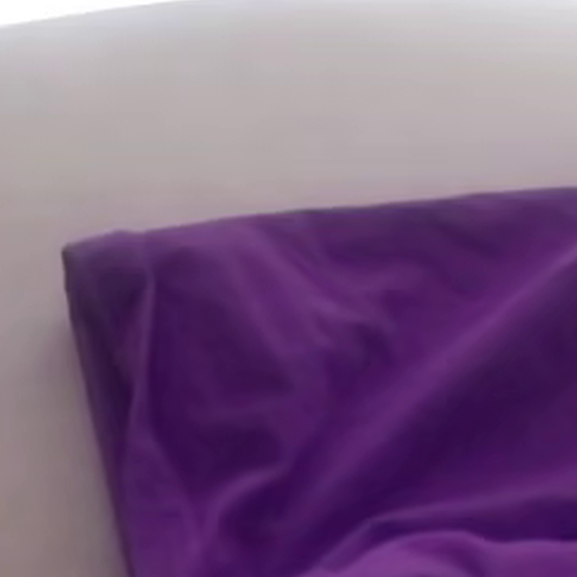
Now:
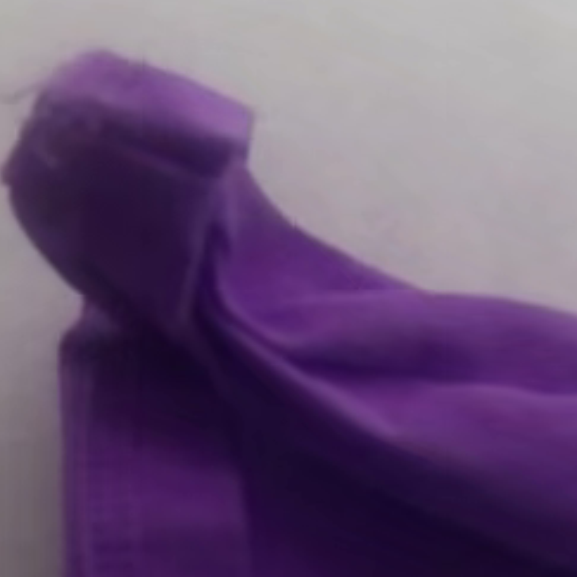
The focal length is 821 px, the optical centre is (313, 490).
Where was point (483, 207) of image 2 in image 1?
[239, 155]
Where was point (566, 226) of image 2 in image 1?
[283, 154]
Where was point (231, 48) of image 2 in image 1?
[114, 121]
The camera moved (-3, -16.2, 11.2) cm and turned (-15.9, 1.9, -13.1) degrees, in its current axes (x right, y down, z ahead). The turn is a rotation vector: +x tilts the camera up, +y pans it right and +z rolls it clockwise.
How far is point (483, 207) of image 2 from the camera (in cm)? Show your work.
Same point in image 1: (239, 155)
Lens distortion: too large to triangulate
Depth by eye ≈ 14.3 cm
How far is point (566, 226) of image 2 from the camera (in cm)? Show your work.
Same point in image 1: (283, 154)
Lens distortion: too large to triangulate
Depth by eye ≈ 14.7 cm
